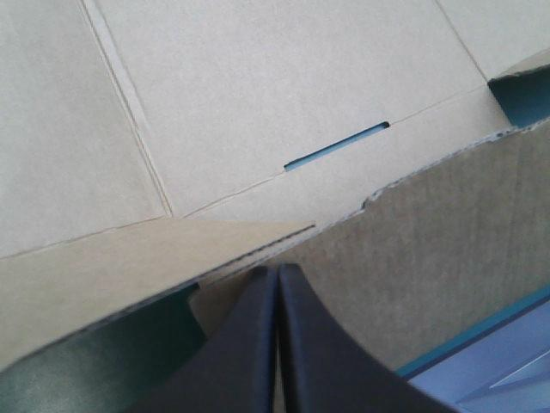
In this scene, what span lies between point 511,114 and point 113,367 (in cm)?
22.9

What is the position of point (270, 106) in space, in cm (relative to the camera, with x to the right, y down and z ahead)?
(-0.1, -4.0, 21.3)

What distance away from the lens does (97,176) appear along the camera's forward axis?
198 millimetres

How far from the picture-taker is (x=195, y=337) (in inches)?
7.38

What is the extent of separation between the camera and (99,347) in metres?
0.182

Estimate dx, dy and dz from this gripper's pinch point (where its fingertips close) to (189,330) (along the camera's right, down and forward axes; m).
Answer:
(-0.038, 0.032, 0.068)

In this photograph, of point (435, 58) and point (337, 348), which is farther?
point (435, 58)

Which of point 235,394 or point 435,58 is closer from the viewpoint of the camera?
point 235,394

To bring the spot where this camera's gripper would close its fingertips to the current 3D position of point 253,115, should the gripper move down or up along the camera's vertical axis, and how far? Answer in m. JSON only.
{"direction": "up", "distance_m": 0.066}

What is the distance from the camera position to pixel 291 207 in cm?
20.4

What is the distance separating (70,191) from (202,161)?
2.40 inches

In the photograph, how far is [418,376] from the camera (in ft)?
0.626

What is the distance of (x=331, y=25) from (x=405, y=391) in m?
0.201

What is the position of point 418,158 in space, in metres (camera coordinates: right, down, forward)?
(0.074, -0.013, 0.216)

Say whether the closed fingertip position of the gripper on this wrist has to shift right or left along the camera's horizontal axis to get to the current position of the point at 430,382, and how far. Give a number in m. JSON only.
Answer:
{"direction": "right", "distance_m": 0.070}

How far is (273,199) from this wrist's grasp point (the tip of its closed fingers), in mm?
88

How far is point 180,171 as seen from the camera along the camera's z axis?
0.202m

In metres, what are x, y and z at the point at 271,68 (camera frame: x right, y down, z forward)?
(0.000, -0.060, 0.218)

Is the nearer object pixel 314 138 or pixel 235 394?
pixel 235 394

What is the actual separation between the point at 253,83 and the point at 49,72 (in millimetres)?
97

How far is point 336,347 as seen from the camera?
0.251 ft

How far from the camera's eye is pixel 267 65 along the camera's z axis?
218mm

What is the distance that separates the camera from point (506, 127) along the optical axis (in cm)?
22.4

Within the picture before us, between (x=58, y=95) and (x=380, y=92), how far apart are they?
0.521 ft
